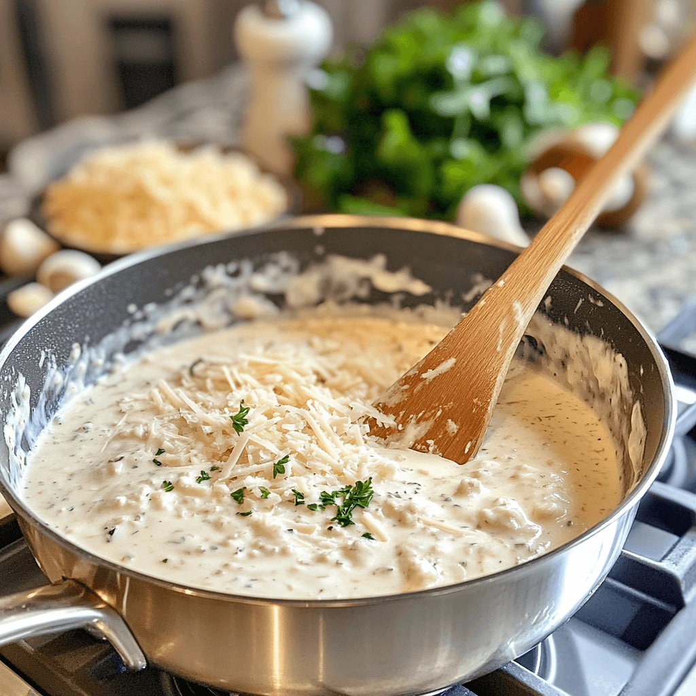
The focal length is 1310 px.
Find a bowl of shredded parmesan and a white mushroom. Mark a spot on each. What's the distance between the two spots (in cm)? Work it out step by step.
Bowl of shredded parmesan: pixel (160, 197), depth: about 77.2 cm
White mushroom: pixel (491, 213), depth: about 74.6 cm
Gap across the image: about 19.4 cm
Depth gap = 77.2 - 74.6 = 2.6 cm
Straight-line distance = sqrt(gap across the image^2 + depth gap^2) = sqrt(19.4^2 + 2.6^2) = 19.6 cm
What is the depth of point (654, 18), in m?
0.979
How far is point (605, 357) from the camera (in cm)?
58.5
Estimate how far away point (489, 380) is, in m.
0.577
